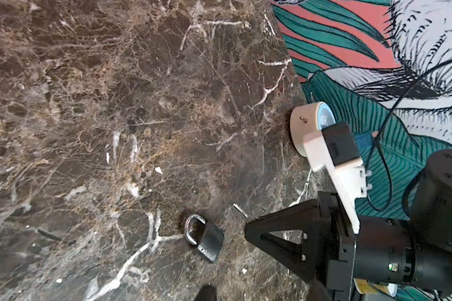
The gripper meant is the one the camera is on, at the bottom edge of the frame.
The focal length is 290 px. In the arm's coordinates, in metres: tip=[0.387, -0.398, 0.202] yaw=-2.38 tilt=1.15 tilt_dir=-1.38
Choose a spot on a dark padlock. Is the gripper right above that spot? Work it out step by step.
Dark padlock: pixel (204, 235)
Where the gripper would land: (46, 285)
Offset right in the image ≈ 0.126 m
Offset up in the image ≈ 0.038 m
Image right, in the arm's axes = (cos(yaw), sin(yaw)) = (cos(-2.38), sin(-2.38)) = (-0.724, -0.690)
Image up, in the arm's axes = (-sin(yaw), cos(yaw)) = (0.690, -0.724)
Move = offset right × image right + offset up × image up = 0.126 × (-0.724, -0.690) + 0.038 × (0.690, -0.724) = (-0.065, -0.114) m
Target = tip + move = (0.387, -0.398) + (-0.065, -0.114) = (0.322, -0.512) m
Length of the move = √((-0.065)² + (-0.114)²) = 0.131 m
Lined up (within 0.02 m)? 0.131 ≥ 0.02, so no
